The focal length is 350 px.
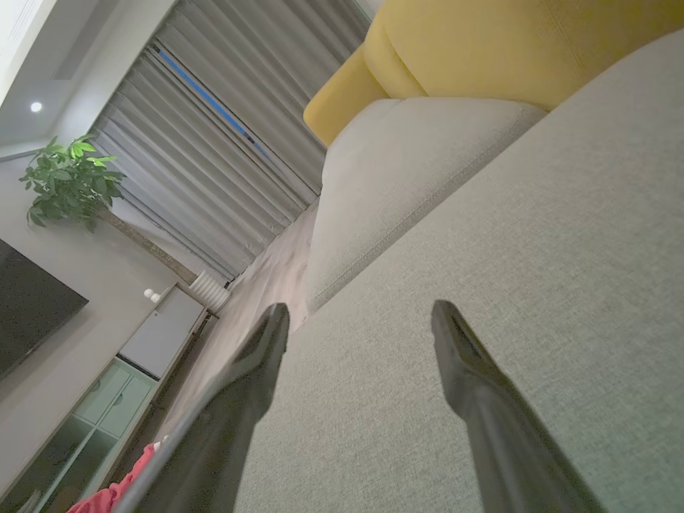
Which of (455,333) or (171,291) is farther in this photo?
(171,291)

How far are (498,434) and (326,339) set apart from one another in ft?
1.076

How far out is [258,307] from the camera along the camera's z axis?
8.022ft

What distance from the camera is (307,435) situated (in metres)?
0.281

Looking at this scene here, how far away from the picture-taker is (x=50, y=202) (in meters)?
2.940

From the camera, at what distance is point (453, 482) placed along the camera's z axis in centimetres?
17.2

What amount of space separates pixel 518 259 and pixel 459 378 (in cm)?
20.1

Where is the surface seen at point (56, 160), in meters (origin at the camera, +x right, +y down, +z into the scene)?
(-2.350, -0.789, 2.974)

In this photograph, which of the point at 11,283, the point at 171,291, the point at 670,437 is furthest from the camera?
the point at 171,291

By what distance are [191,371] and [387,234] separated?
2.447 m

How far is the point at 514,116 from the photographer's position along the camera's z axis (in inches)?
22.68

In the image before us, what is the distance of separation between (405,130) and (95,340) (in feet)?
9.106

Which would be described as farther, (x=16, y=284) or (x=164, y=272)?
(x=164, y=272)

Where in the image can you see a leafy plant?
(73,182)

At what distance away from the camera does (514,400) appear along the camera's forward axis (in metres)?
0.069

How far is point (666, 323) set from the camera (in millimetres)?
152

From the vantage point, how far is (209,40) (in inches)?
131.97

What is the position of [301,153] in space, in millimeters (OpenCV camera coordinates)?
(-410, -1050, 3715)
